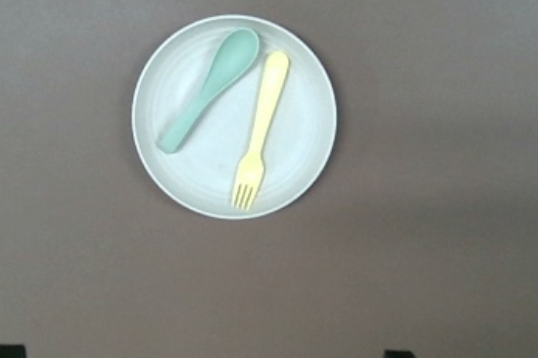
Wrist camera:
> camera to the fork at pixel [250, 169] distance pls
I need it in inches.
23.7 inches
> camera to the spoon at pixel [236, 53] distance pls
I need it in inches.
22.8 inches
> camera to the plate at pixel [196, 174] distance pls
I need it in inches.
24.1 inches
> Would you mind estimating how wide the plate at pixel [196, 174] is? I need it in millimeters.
199 millimeters
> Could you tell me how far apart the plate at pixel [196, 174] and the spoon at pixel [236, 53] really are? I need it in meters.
0.129 meters
